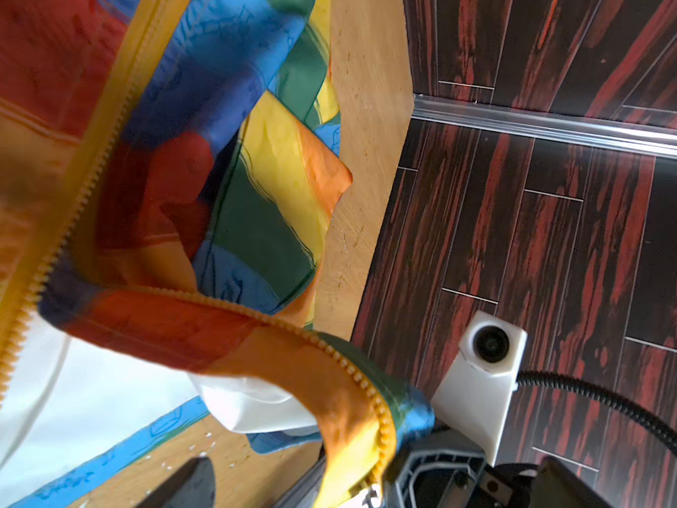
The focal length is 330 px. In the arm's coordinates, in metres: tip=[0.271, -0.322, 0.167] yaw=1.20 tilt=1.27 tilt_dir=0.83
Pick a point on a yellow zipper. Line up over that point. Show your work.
Yellow zipper: pixel (145, 42)
Going straight down, the gripper lands at: (4, 345)
Gap right in the image ≈ 0.109 m
Gap up in the image ≈ 0.067 m
Image right, in the arm's axes = (cos(yaw), sin(yaw)) = (cos(1.20), sin(1.20)) = (0.362, 0.932)
Image up, in the arm's axes = (-sin(yaw), cos(yaw)) = (-0.932, 0.362)
Move = gap right × image right + gap up × image up = 0.109 × (0.362, 0.932) + 0.067 × (-0.932, 0.362) = (-0.023, 0.126) m
Target = tip + move = (0.271, -0.322) + (-0.023, 0.126) = (0.248, -0.196) m
Length of the move = √((-0.023)² + 0.126²) = 0.128 m
Lined up before moving (within 0.02 m)? 0.128 ≥ 0.02, so no
